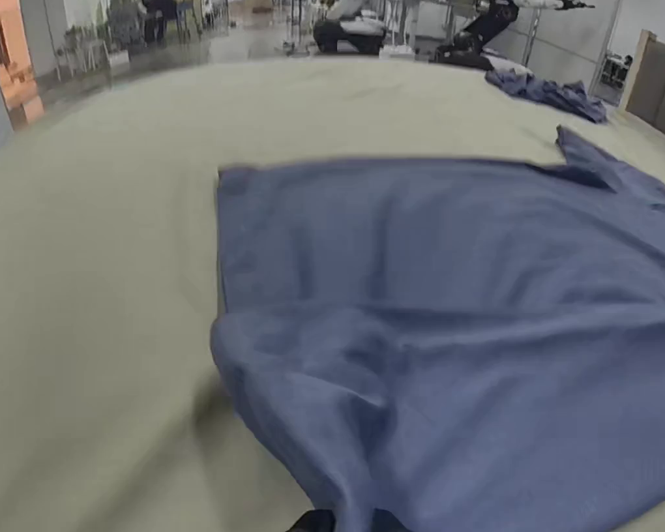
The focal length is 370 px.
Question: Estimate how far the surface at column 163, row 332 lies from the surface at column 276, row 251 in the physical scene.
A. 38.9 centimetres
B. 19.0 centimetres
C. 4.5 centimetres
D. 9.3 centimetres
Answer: D

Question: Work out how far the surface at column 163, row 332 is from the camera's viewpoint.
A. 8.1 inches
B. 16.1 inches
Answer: A

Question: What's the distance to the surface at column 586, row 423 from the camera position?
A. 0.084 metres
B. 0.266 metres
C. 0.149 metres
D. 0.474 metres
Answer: C

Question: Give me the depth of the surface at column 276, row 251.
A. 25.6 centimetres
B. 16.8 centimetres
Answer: A

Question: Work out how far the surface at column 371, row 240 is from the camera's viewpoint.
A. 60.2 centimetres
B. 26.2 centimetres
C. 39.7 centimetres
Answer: B

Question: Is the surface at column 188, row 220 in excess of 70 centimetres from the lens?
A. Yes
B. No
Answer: B

